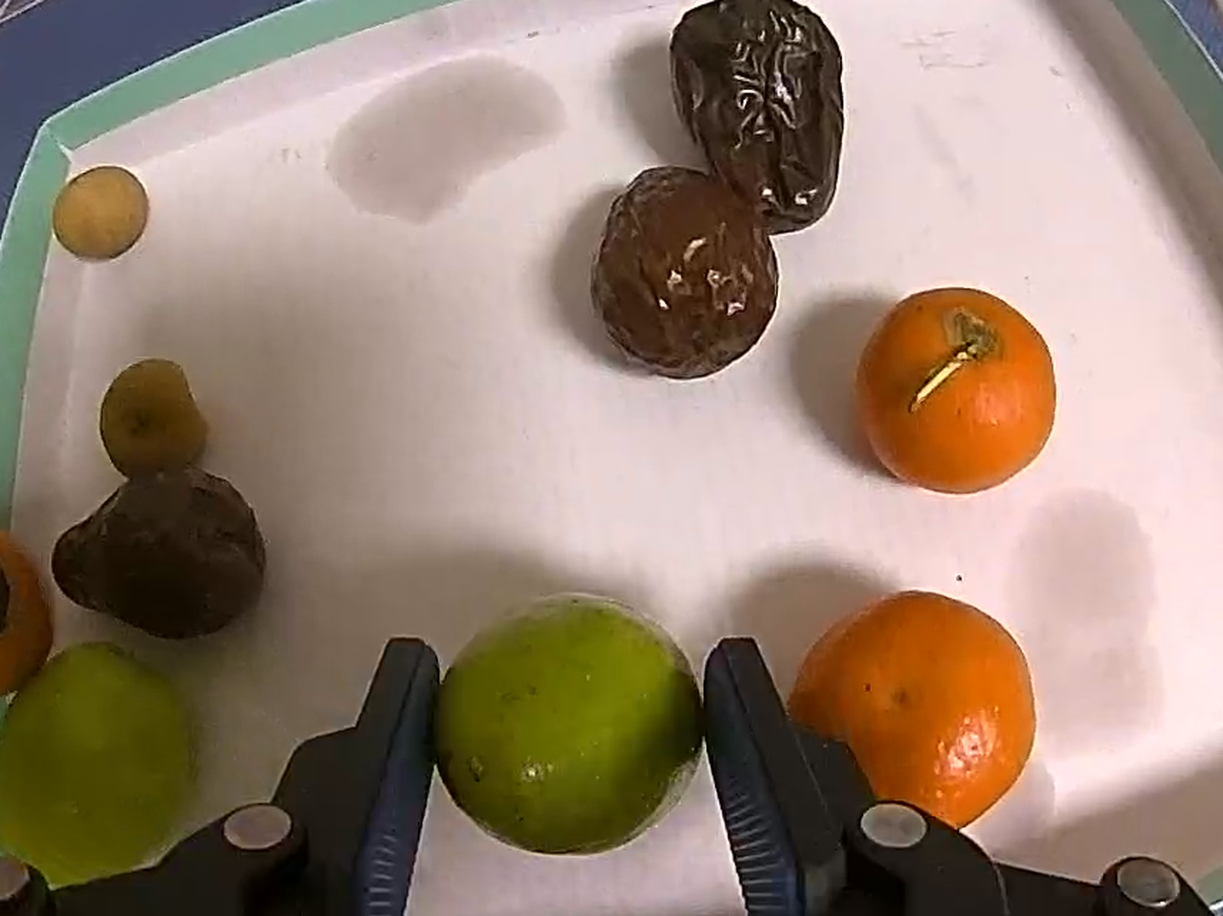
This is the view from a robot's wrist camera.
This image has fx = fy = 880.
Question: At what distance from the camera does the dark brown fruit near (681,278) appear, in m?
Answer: Maybe 0.15 m.

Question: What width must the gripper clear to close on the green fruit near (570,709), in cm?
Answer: Something like 4 cm.

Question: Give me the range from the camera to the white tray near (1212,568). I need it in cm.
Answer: I'd say 13 cm.

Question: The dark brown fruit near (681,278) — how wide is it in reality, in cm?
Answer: The dark brown fruit near (681,278): about 3 cm.

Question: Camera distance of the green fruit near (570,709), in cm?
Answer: 10 cm from the camera.

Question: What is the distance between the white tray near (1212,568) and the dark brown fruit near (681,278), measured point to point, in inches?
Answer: Close to 5 in.

